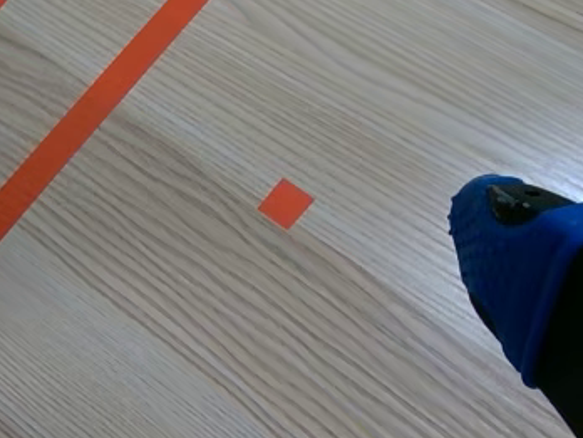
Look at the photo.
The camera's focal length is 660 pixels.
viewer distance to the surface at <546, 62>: 329 millimetres
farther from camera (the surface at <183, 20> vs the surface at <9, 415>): the surface at <183, 20>
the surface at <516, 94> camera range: 324 millimetres
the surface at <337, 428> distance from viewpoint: 282 millimetres
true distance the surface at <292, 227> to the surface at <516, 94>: 129 millimetres
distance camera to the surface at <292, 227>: 312 millimetres
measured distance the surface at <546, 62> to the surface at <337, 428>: 204 millimetres
